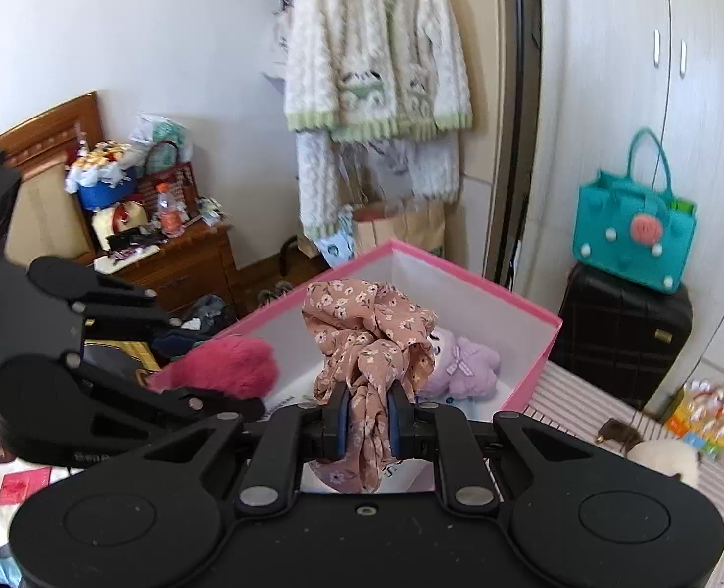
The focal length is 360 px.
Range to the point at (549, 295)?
Its depth is about 108.7cm.
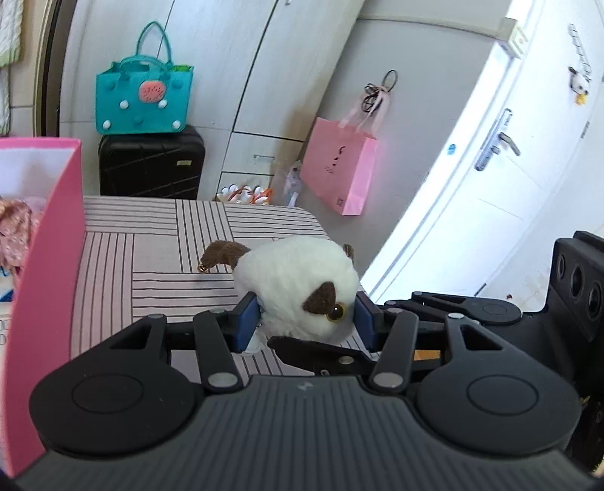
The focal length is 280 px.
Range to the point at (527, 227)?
Its depth is about 112.4cm.
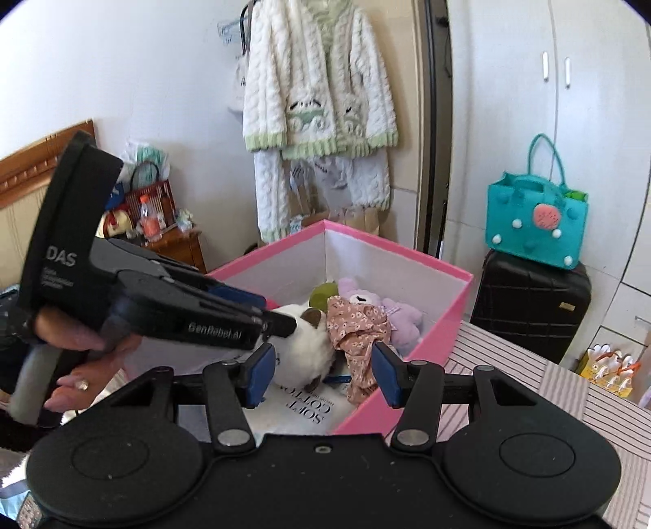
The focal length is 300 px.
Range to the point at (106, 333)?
Its depth is about 12.8cm.
